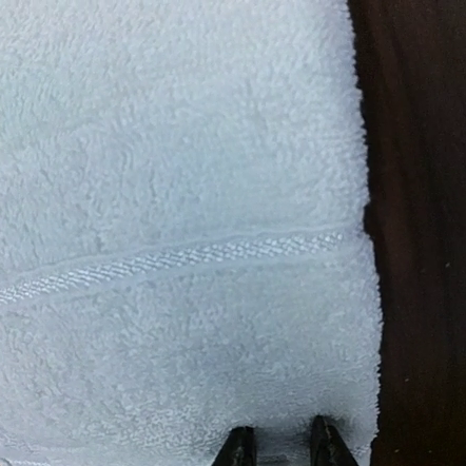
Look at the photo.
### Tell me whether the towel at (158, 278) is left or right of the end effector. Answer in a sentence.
In the photo, the towel at (158, 278) is found to the left of the gripper.

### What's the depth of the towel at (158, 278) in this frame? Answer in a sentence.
Along the camera's viewing axis, the towel at (158, 278) is 0.071 m out.

